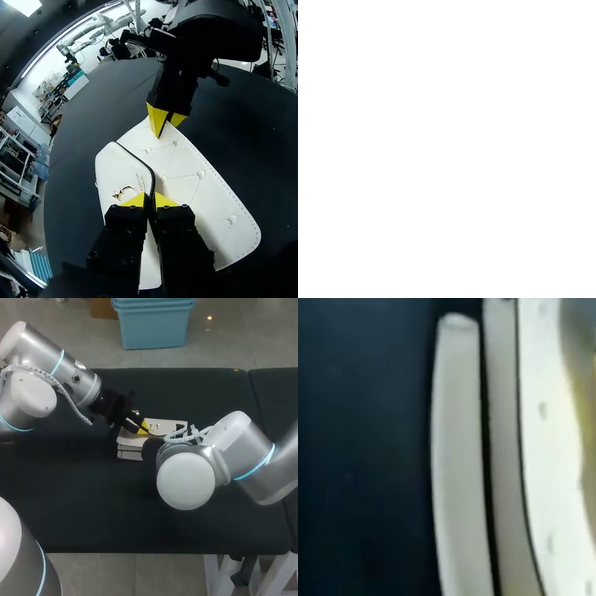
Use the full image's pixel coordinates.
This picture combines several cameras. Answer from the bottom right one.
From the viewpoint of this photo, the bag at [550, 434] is 4.3in away.
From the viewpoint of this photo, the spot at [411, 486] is 5.0in away.
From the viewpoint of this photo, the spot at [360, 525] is 4.4in away.
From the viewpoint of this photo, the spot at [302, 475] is 4.2in away.
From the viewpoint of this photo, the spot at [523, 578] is 4.5in away.
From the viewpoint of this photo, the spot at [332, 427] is 4.6in away.
